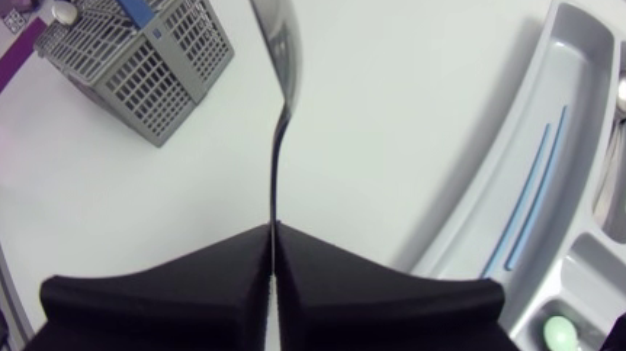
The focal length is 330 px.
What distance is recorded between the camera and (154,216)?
0.952 ft

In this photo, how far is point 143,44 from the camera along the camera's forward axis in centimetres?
24.1

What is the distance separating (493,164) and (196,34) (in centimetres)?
29.0

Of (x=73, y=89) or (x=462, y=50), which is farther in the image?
(x=73, y=89)

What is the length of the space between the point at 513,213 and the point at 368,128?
0.147 meters

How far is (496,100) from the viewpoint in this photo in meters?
0.275

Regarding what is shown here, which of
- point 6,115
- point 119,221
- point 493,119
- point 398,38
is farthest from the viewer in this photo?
point 6,115

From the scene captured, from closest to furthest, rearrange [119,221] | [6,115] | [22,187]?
[119,221]
[22,187]
[6,115]

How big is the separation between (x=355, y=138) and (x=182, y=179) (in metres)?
0.168

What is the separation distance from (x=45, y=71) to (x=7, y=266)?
393 millimetres

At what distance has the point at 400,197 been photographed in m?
0.258

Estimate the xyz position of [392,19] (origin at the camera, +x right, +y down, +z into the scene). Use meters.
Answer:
(0.095, -0.174, 0.339)

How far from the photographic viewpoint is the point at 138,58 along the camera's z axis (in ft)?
0.817

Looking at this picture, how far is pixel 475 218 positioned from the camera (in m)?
0.238

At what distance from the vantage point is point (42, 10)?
64.8cm

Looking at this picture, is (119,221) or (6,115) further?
(6,115)

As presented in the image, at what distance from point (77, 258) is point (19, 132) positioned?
1.084 ft

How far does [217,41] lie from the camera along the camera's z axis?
1.052ft

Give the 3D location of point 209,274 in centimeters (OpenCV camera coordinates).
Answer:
(-2.0, 2.0, 6.2)

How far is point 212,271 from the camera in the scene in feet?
0.209

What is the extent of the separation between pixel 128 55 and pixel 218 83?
0.403 ft

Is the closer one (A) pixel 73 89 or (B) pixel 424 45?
(B) pixel 424 45

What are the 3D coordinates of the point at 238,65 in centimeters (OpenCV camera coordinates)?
(-8.2, -12.3, 35.1)
